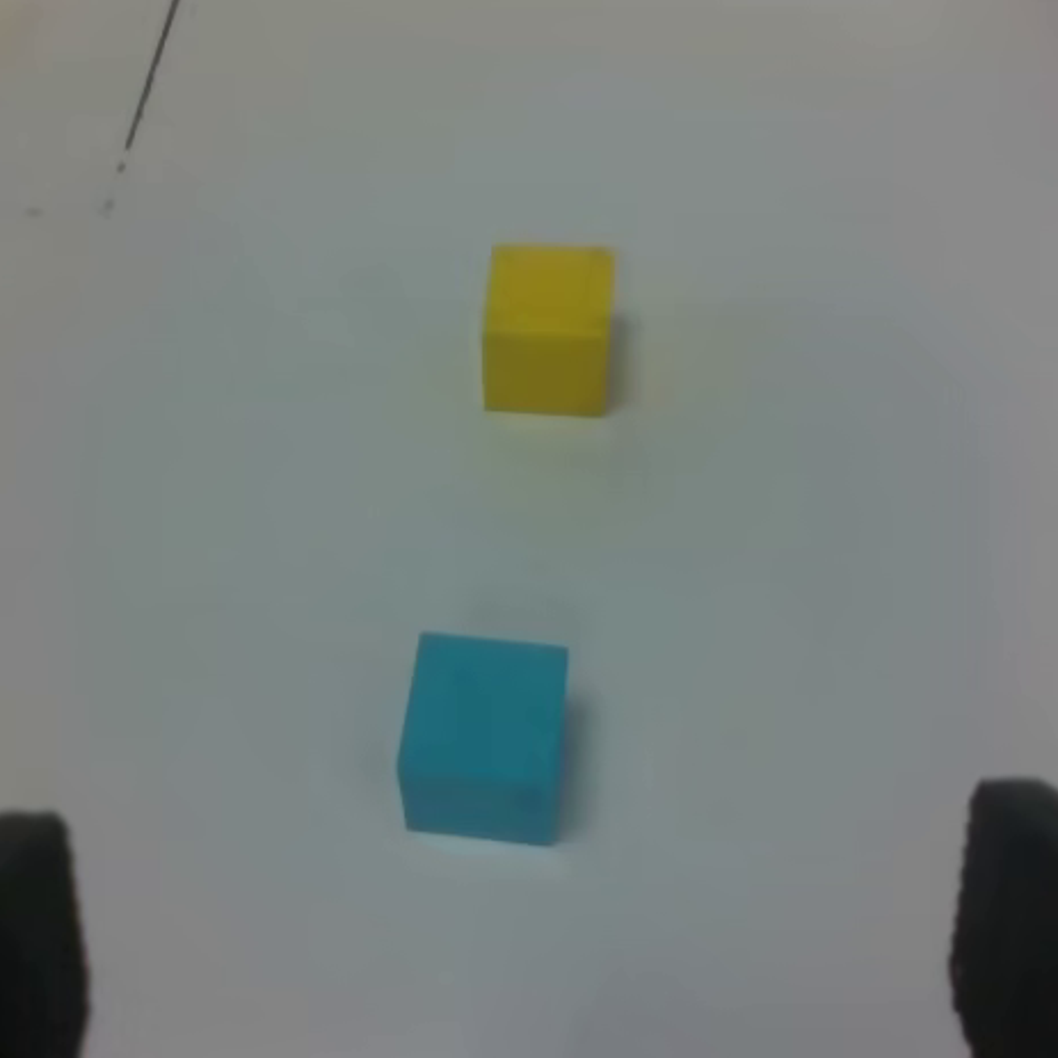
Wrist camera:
### Planning a pinch grasp: is the yellow cube at pixel 549,332 narrower than the 84 mm finger gap?
Yes

### How much distance separates the camera from the blue cube at pixel 485,739 (mm)?
341 mm

### please estimate depth for the yellow cube at pixel 549,332
Measure in mm.
428 mm

### What's the as-the-crow-flies distance from the blue cube at pixel 485,739 to the yellow cube at pixel 549,332 (mm)?
145 mm

